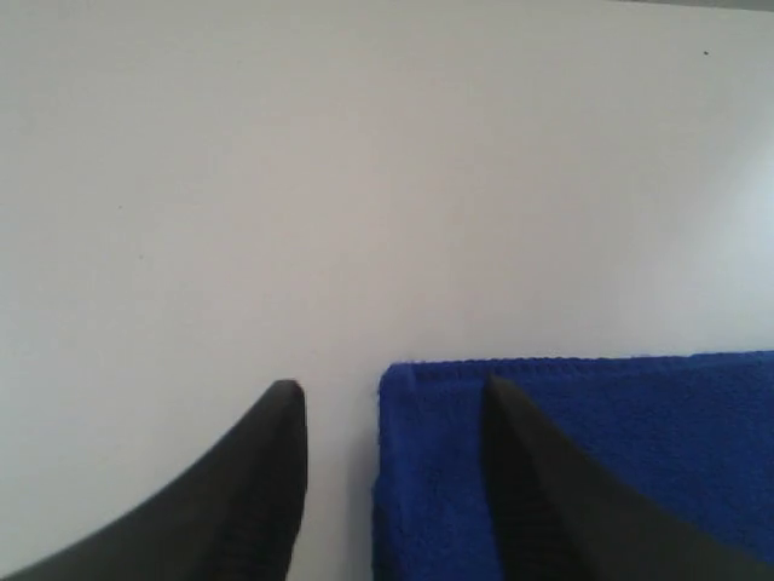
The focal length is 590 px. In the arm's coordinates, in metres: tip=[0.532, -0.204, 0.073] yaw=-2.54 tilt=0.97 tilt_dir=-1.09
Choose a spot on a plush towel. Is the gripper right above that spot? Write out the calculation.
Plush towel: pixel (681, 426)
Where the gripper would land: (353, 496)
Offset right in the image ≈ 0.097 m
Offset up in the image ≈ 0.021 m
Image right, in the arm's axes = (cos(yaw), sin(yaw)) = (cos(-2.54), sin(-2.54)) = (-0.824, -0.566)
Image up, in the arm's axes = (-sin(yaw), cos(yaw)) = (0.566, -0.824)
Move = offset right × image right + offset up × image up = 0.097 × (-0.824, -0.566) + 0.021 × (0.566, -0.824) = (-0.068, -0.072) m
New position = tip + move = (0.532, -0.204) + (-0.068, -0.072) = (0.464, -0.276) m
Distance to move = √((-0.068)² + (-0.072)²) = 0.099 m
Lined up (within 0.02 m)? 0.099 ≥ 0.02, so no
